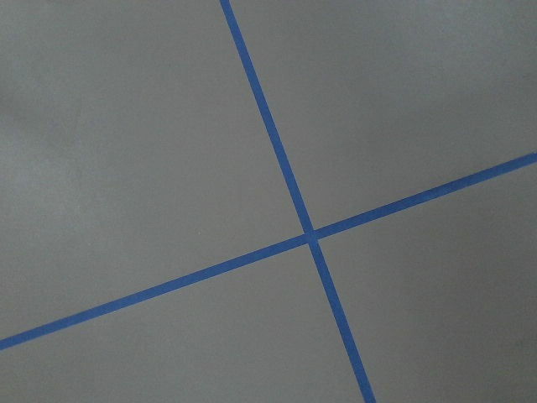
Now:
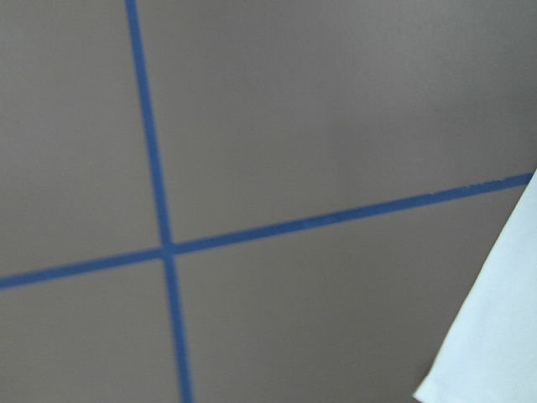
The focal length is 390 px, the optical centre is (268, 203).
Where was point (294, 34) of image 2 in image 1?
[384, 36]
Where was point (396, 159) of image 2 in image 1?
[497, 128]
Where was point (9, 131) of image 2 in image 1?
[166, 160]
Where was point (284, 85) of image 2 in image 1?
[384, 81]
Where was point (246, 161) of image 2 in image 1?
[363, 152]
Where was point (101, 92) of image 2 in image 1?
[232, 116]
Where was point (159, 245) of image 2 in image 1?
[304, 233]
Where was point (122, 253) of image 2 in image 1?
[275, 244]
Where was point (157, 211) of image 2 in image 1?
[296, 206]
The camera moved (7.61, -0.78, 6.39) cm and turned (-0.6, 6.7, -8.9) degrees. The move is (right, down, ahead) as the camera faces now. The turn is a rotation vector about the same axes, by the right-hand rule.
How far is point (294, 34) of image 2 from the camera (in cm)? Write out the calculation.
Match in image 1: (384, 36)
Lens distortion: small
With the camera's turn undone = (384, 36) rotated by (0.6, -6.7, 8.9) degrees = (360, 52)
Disparity in x = 360 − 294 = 66 px
Pixels from centre = 360 − 268 = 92 px
Depth = (focal length × move right − pixels from centre × move ahead) / disparity = (390 × 7.61 − 92 × 6.39) / 66 = (2967.9 − 587.88) / 66 = 2380.02 / 66 = 36.1 cm
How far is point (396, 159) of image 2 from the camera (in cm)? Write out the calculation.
Match in image 1: (497, 128)
Lens distortion: small
With the camera's turn undone = (497, 128) rotated by (0.6, -6.7, 8.9) degrees = (448, 159)
Disparity in x = 448 − 396 = 52 px
Pixels from centre = 448 − 268 = 180 px
Depth = (focal length × move right − pixels from centre × move ahead) / disparity = (390 × 7.61 − 180 × 6.39) / 52 = (2967.9 − 1150.2) / 52 = 1817.7 / 52 = 35.0 cm
